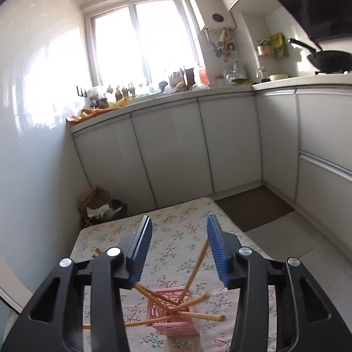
How far is point (168,96) to the floral cloth located at (172,230)? Use millimetres. No need to be exact. Answer in a sentence.
=> The straight-line distance between point (168,96) and the floral cloth located at (172,230) is 730 mm.
Which has the lower depth value, point (295,235) or the floral cloth located at (172,230)? Answer in a sentence.
=> Of the floral cloth located at (172,230) and point (295,235), the one nearer the lens is the floral cloth located at (172,230).
What's the camera's distance to point (112,277)? Use millimetres. No need to be exact. Tell me briefly.
=> The range from the camera to point (112,277) is 62 mm.
Depth estimate for point (190,48), please. Use millimetres. No need to be exact. Tell me briefly.
=> The depth of point (190,48) is 1336 mm.
